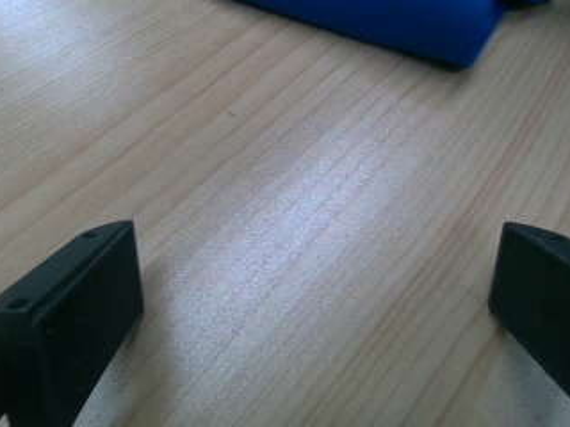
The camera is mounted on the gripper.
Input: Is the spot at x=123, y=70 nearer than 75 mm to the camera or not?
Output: no
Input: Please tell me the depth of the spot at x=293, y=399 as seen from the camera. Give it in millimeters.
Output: It's 89 mm away.
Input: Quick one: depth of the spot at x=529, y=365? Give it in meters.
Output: Roughly 0.092 m from the viewpoint.
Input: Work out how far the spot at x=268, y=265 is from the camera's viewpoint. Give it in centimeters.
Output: Depth: 10.4 cm.
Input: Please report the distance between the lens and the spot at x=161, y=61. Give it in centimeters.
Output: The camera is 14.0 cm from the spot at x=161, y=61.
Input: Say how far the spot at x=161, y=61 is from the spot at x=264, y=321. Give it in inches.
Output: I'd say 4.0 in.
